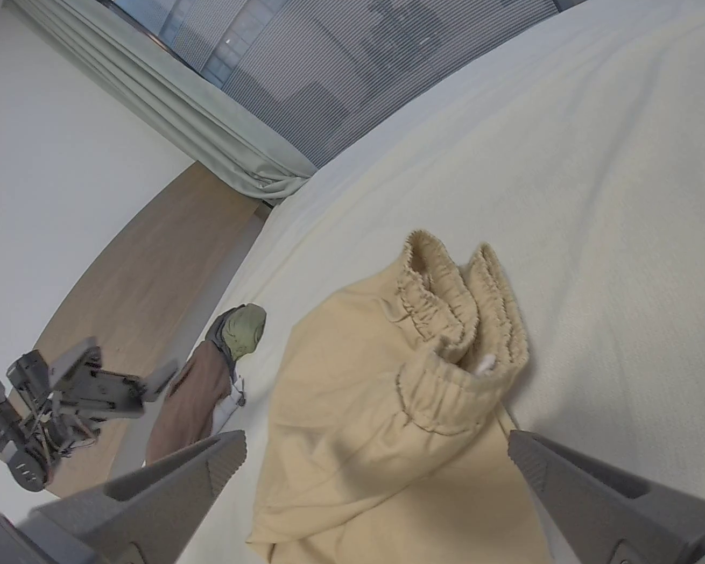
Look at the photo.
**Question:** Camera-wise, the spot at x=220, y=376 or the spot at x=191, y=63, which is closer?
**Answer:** the spot at x=220, y=376

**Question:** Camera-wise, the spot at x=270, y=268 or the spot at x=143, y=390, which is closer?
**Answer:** the spot at x=143, y=390

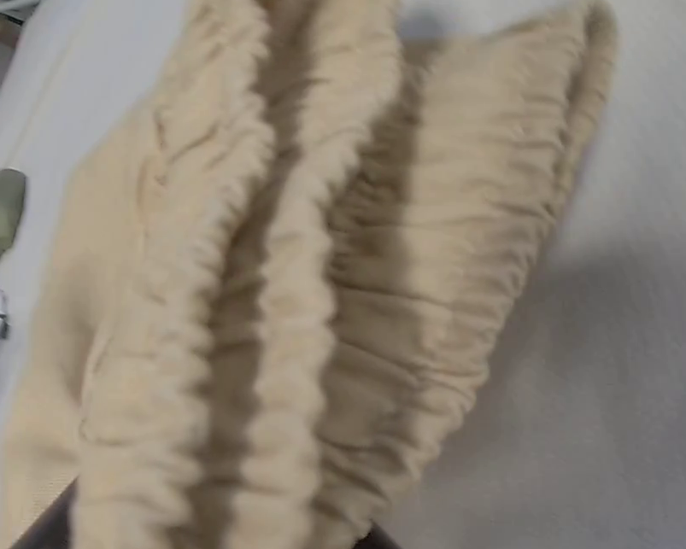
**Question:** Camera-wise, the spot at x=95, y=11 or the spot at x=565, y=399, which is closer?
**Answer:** the spot at x=565, y=399

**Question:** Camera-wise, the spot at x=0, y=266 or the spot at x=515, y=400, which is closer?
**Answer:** the spot at x=515, y=400

